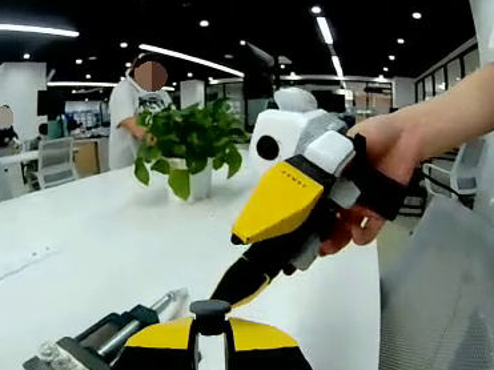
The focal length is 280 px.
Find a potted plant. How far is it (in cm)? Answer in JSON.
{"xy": [188, 143], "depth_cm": 74.6}
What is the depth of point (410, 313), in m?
0.247
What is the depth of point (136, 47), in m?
4.834
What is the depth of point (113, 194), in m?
0.923
